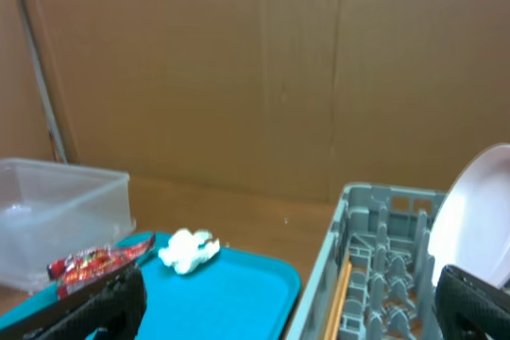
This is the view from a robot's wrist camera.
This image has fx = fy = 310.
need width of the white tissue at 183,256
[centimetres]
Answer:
6.4 centimetres
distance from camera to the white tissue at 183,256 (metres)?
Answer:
0.425 metres
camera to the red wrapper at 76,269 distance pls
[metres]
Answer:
0.379 metres
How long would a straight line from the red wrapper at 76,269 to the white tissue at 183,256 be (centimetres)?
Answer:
12.7 centimetres
